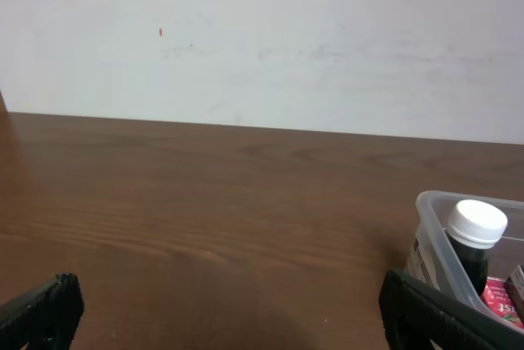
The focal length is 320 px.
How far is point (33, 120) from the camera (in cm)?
63.5
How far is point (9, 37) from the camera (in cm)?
58.7
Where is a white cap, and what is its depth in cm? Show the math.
Pixel: (476, 222)
Edges: (466, 245), (486, 203)
Span in the image = √((486 - 466)² + (245 - 203)²) = 47 px
Physical span ≈ 3.4 cm
Distance from the camera = focal length · physical span / span in the image = 320 · 3.4 / 47 = 23.1 cm
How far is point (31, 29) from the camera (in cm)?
57.4
